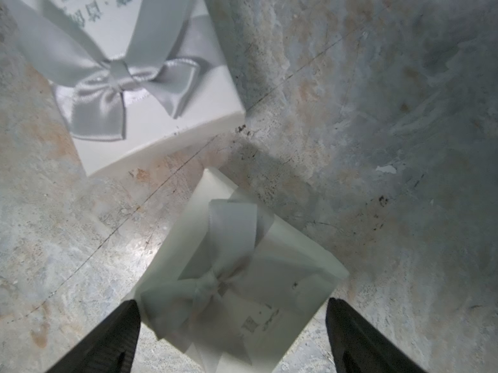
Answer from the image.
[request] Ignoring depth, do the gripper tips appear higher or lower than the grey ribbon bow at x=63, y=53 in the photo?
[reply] lower
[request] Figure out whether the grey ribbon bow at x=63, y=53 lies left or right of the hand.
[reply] left
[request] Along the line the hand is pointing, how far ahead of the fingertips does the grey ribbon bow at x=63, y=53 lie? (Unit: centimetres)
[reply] 4 centimeters
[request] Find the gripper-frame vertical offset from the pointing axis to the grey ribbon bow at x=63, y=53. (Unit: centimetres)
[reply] up 9 centimeters
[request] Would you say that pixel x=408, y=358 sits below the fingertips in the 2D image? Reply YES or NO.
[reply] YES
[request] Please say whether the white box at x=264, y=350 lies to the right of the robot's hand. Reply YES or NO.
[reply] YES
